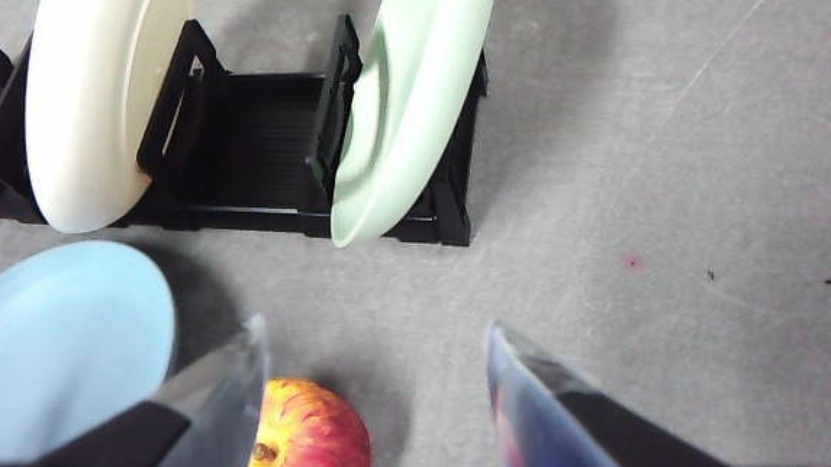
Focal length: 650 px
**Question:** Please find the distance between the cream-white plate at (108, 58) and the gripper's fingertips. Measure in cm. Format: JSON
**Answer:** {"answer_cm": 21.7}

